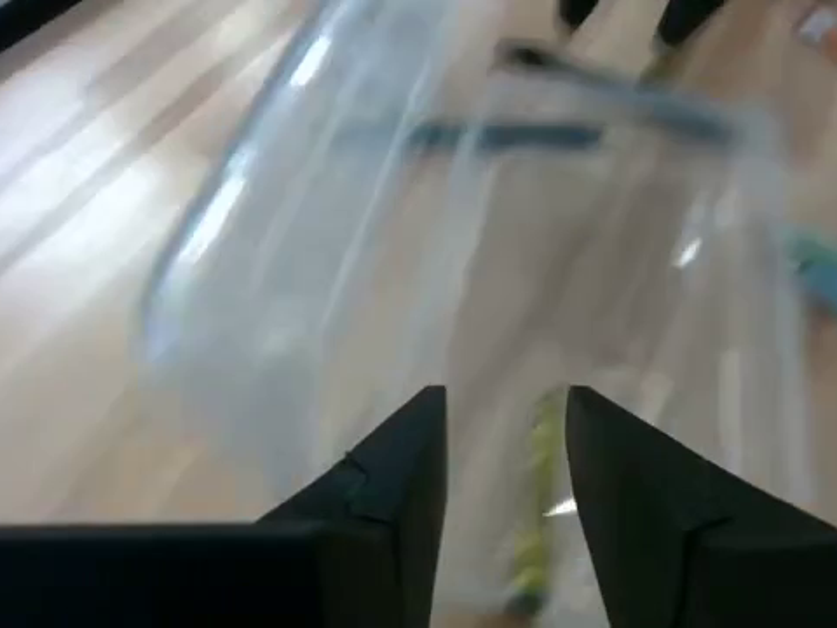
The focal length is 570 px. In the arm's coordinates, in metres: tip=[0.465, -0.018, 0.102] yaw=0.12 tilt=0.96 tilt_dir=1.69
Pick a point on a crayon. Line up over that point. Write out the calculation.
Crayon: pixel (537, 498)
Spot straight below the gripper: (496, 539)
Gap right in the image ≈ 0.014 m
Gap up in the image ≈ 0.013 m
Image right, in the arm's axes = (cos(yaw), sin(yaw)) = (cos(0.12), sin(0.12)) = (0.993, 0.120)
Image up, in the arm's axes = (-sin(yaw), cos(yaw)) = (-0.120, 0.993)
Move = gap right × image right + gap up × image up = 0.014 × (0.993, 0.120) + 0.013 × (-0.120, 0.993) = (0.012, 0.015) m
Target = tip + move = (0.465, -0.018) + (0.012, 0.015) = (0.477, -0.003) m
Length of the move = √(0.012² + 0.015²) = 0.019 m
Lined up already (within 0.02 m)? 0.019 < 0.02, so yes
